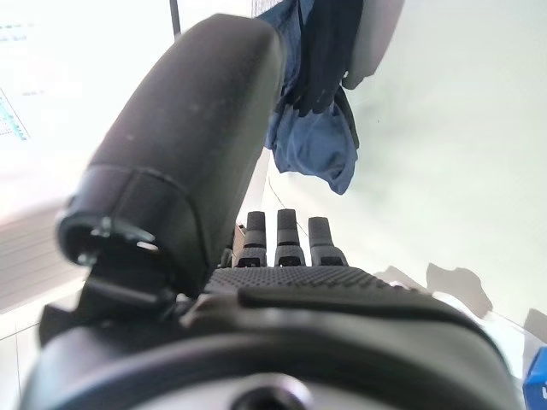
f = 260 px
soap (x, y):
no soap in view
blue garment (x, y):
(311,145)
